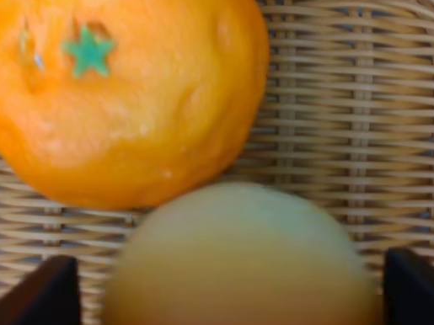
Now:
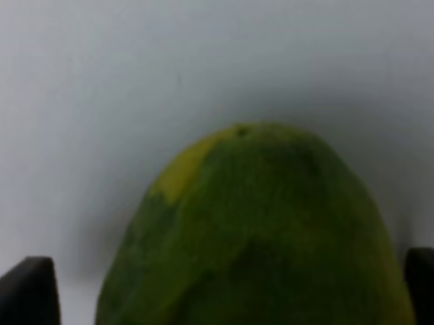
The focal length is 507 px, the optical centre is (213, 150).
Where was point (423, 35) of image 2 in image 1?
out of view
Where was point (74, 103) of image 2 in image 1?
out of view
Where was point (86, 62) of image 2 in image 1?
out of view
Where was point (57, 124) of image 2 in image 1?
out of view
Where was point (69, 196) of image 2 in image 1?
out of view
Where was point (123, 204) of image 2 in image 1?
out of view
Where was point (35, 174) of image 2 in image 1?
out of view
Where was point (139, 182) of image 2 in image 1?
out of view
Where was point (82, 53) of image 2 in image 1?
out of view
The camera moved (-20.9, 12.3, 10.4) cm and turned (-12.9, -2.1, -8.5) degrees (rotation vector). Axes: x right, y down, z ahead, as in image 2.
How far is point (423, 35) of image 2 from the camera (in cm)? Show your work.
Same point in image 1: out of view, so can't triangulate
Depth by eye ≈ 11.3 cm
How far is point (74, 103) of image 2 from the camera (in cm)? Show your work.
Same point in image 1: out of view, so can't triangulate
Depth by eye ≈ 12.0 cm
